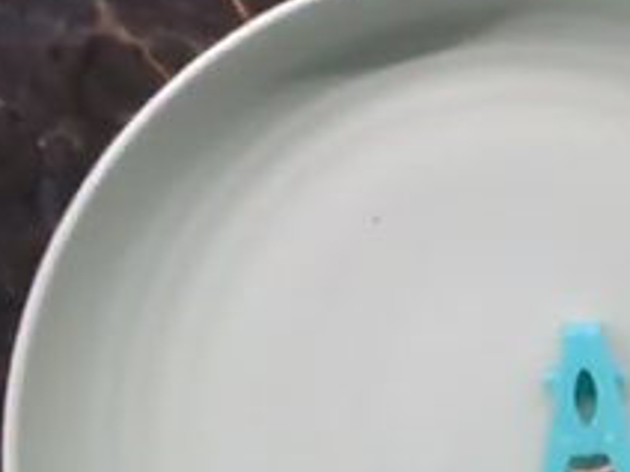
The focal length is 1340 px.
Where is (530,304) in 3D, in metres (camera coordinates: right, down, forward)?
(0.045, 0.015, 0.283)

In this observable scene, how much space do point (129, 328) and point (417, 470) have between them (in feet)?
0.218

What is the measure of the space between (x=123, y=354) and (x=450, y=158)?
78mm

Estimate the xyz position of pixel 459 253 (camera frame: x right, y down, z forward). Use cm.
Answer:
(3.0, 0.4, 28.4)

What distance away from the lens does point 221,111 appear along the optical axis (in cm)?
27.4

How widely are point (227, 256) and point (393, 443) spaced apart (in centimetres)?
5.3

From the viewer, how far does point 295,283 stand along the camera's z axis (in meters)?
0.288

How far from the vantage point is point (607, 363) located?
10.68 inches

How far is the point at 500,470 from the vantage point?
0.285m

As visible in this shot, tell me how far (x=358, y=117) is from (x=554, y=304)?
57 millimetres

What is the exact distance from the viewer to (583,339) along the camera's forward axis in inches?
10.71

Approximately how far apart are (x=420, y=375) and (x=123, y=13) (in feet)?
0.326

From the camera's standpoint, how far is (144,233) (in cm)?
28.1

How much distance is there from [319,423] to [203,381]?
0.084 ft

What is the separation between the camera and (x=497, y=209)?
283 mm

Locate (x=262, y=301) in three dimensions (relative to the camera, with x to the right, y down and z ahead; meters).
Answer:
(-0.011, 0.014, 0.289)

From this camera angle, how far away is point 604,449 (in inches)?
10.69

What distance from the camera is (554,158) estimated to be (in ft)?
0.918
